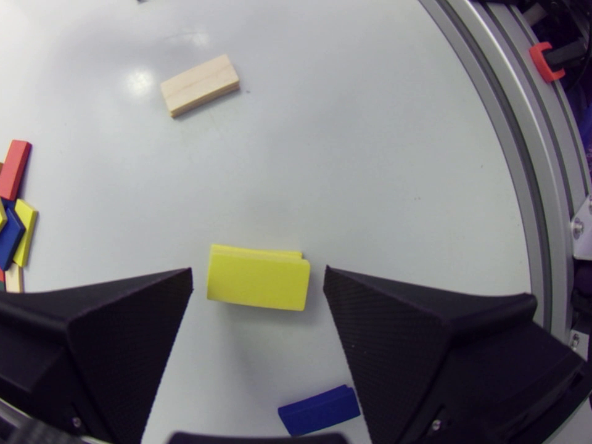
Q1. How long is the yellow domino brick at 258,278?
A1. It comes to about 44 mm.

Q2. the yellow domino brick at 258,278, width
A2. Best guess: 24 mm.

Q3. what is distance of the yellow domino brick at 258,278 to the camera
A3. It's roughly 119 mm from the lens.

